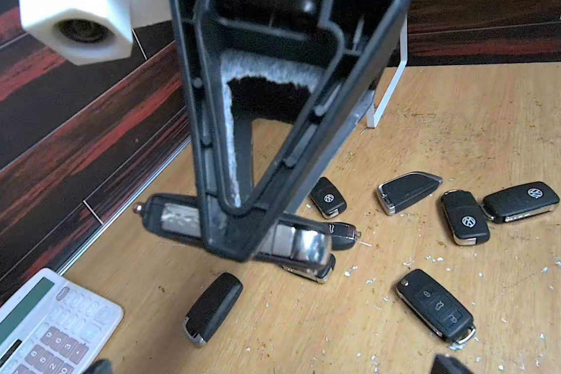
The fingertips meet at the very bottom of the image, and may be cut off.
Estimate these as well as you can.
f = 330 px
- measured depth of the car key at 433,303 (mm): 289
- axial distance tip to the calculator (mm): 208
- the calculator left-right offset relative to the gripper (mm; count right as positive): -258
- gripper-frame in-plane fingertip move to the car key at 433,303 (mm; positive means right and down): (146, 127)
